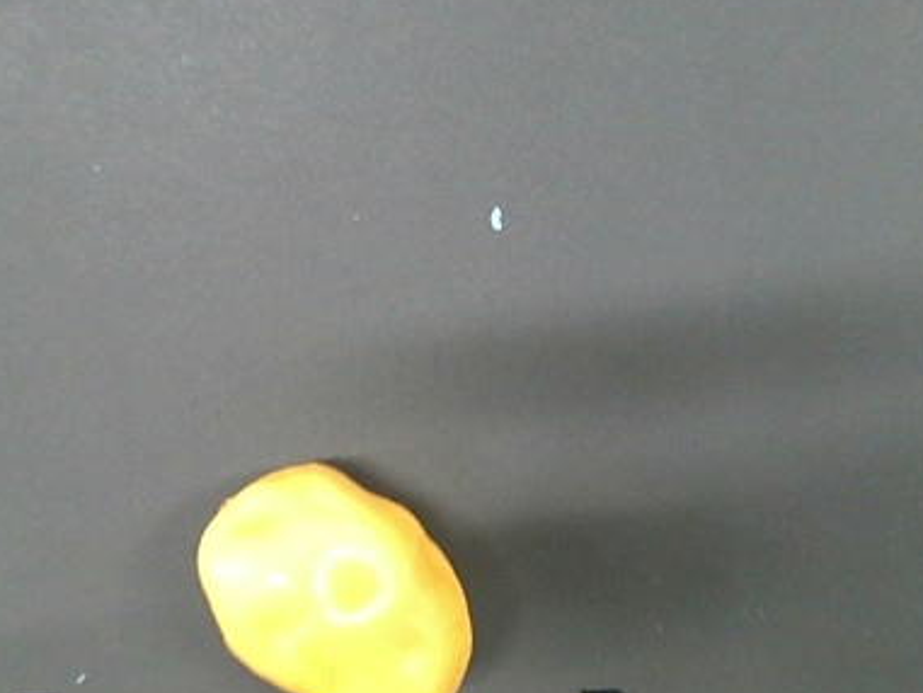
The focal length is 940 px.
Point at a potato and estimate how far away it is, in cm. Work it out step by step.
Pixel: (333, 594)
Edges: (210, 519), (466, 672)
Size in the image = sqrt((466 - 210)^2 + (672 - 519)^2) = 298 px
Physical size: about 9.2 cm
Distance from the camera = focal length * physical size / size in the image = 940 * 9.2 / 298 = 29.0 cm
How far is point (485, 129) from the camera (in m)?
0.29
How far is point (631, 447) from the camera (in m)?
0.31
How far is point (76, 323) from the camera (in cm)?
30.8
